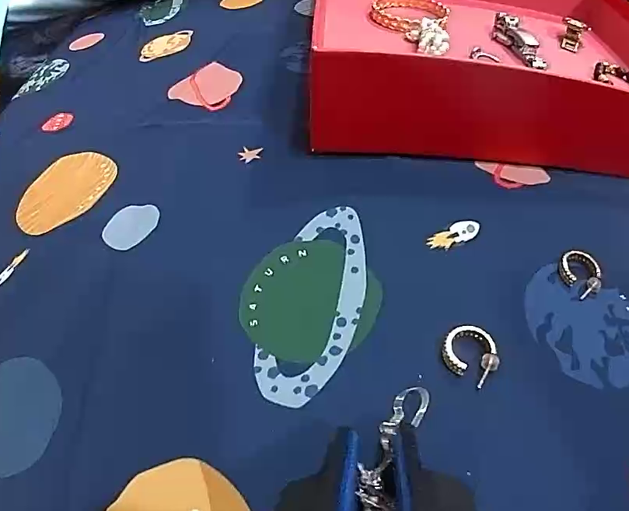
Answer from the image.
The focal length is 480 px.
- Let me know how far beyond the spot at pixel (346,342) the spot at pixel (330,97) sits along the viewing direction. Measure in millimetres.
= 34
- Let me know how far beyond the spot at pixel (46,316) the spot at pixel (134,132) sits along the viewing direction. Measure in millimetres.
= 69
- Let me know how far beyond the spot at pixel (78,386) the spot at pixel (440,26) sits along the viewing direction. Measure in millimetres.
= 157
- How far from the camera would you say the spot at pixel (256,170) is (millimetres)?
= 199
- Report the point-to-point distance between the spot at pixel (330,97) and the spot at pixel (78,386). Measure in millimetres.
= 137
